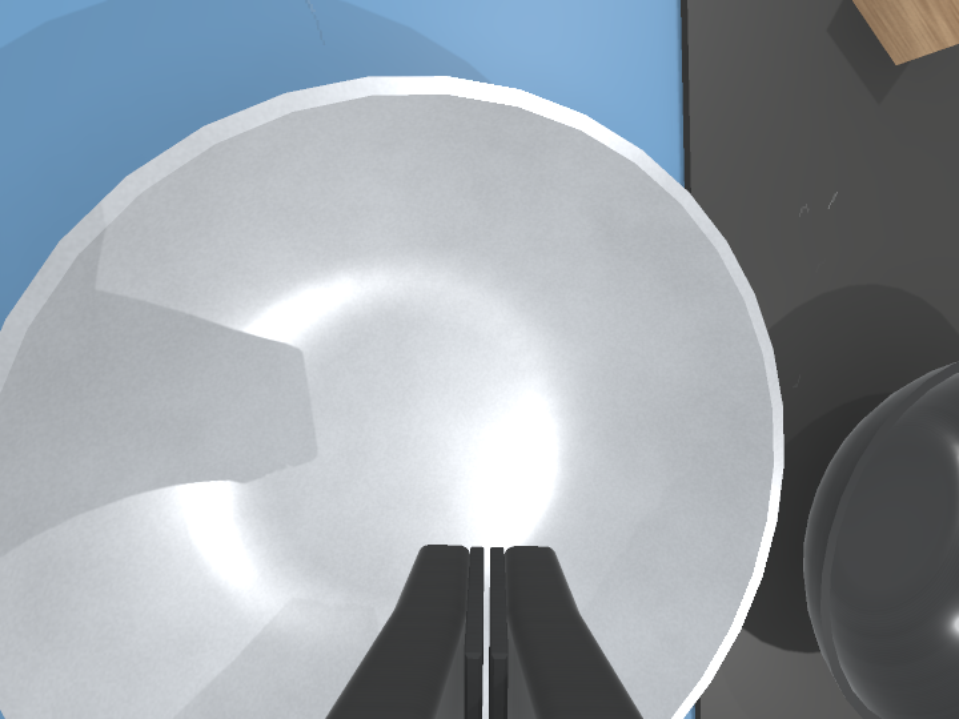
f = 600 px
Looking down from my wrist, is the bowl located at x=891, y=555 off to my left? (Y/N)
N.
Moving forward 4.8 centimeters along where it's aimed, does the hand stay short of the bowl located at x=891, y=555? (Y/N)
Y.
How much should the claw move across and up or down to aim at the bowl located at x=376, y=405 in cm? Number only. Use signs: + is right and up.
-2.6, +2.3
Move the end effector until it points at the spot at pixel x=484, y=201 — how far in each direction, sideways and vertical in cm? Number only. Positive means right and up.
-0.1, +6.8
